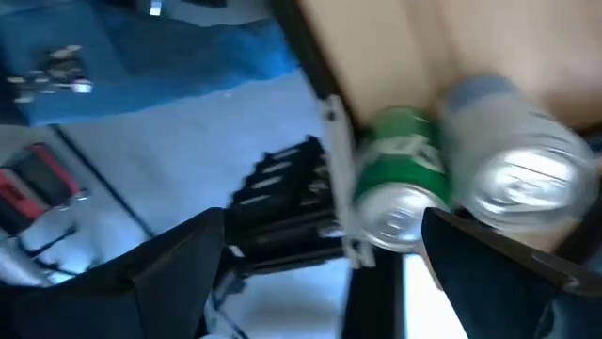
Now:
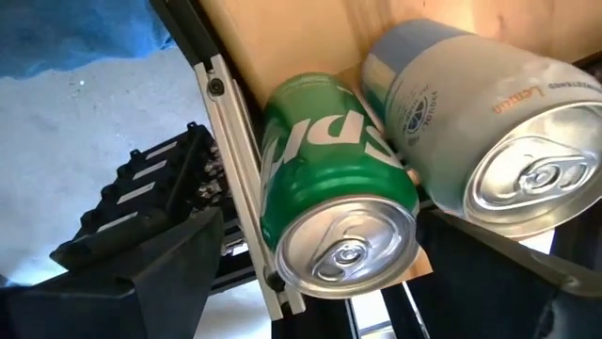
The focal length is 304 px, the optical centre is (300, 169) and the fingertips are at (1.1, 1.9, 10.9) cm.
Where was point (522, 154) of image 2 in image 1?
[510, 176]
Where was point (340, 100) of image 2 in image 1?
[413, 126]
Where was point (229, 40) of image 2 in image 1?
[340, 81]
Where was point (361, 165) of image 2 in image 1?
[413, 167]
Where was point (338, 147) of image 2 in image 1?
[402, 156]
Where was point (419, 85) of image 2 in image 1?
[461, 123]
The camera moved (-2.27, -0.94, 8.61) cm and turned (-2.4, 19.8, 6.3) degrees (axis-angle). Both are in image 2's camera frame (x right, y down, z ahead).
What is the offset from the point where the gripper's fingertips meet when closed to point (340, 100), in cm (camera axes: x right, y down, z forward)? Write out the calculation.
Match in image 1: (413, 126)
Lens distortion: small
Without the rotation = (413, 126) rotated by (2.4, -19.8, -6.3) degrees = (298, 110)
Shift in x = 298 − 340 = -42 px
Pixels from centre = 298 − 300 = -2 px
Depth = (focal length × move right − pixels from centre × move ahead) ÷ shift = (304 × (-2.27) − (-2) × 8.61) ÷ (-42) = (-690.08 − (-17.22)) ÷ (-42) = -672.86 ÷ (-42) = 16.0 cm
Right of the camera = (x − centre x) × depth ÷ focal length = (340 − 300) × 16.0 ÷ 304 = 2.1 cm
Down from the camera = (y − centre y) × depth ÷ focal length = (100 − 169) × 16.0 ÷ 304 = -3.6 cm
From the fingertips = (right, down, depth) − fingertips = (2.1, -3.6, 16.0) − (1.1, 1.9, 10.9) = (1.0, -5.5, 5.1) cm
Would closing now pinch that exact spot? no
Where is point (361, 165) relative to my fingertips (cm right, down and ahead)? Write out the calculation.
Match in image 1: (413, 167)
Lens distortion: small
Without the rotation = (413, 167) rotated by (2.4, -19.8, -6.3) degrees = (302, 149)
Shift in x = 302 − 361 = -59 px
Pixels from centre = 302 − 300 = 2 px
Depth = (focal length × move right − pixels from centre × move ahead) ÷ shift = (304 × (-2.27) − 2 × 8.61) ÷ (-59) = (-690.08 − 17.22) ÷ (-59) = -707.3 ÷ (-59) = 12.0 cm
Right of the camera = (x − centre x) × depth ÷ focal length = (361 − 300) × 12.0 ÷ 304 = 2.4 cm
Down from the camera = (y − centre y) × depth ÷ focal length = (165 − 169) × 12.0 ÷ 304 = -0.2 cm
From the fingertips = (right, down, depth) − fingertips = (2.4, -0.2, 12.0) − (1.1, 1.9, 10.9) = (1.3, -2.1, 1.1) cm
Would closing now pinch that exact spot? no
